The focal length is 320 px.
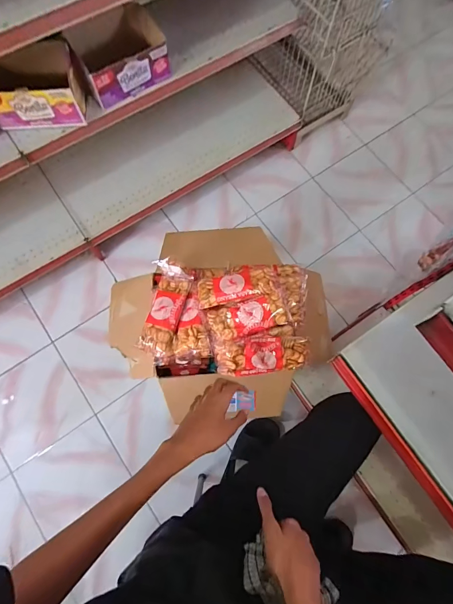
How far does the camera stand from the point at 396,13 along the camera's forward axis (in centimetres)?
158.3

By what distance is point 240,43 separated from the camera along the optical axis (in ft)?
3.195

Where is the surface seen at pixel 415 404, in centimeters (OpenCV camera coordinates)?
(38.3, 20.8, 64.3)

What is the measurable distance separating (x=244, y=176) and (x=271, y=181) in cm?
11.2

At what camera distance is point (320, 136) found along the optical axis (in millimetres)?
1398

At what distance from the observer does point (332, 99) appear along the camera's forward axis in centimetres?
131.9

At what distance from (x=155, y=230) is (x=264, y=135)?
55.2cm

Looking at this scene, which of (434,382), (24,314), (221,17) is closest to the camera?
(434,382)

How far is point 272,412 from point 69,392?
664mm

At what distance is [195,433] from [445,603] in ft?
1.877

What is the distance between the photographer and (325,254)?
127.3 cm

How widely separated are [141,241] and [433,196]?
1.166m

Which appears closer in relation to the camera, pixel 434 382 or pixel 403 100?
pixel 434 382

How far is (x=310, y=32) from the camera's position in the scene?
103.8 cm

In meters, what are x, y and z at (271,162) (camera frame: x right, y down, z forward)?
(0.180, -0.558, 1.315)

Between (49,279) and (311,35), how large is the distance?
116.7 centimetres

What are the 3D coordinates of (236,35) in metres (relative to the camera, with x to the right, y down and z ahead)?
(0.029, -0.768, 0.957)

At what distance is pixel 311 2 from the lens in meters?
0.973

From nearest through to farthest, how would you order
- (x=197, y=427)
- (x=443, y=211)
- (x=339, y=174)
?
1. (x=197, y=427)
2. (x=443, y=211)
3. (x=339, y=174)

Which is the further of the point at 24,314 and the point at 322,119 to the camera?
the point at 322,119

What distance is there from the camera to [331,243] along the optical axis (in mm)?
1283

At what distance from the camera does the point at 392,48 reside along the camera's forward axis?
5.246 ft

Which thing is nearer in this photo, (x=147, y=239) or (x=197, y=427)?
(x=197, y=427)
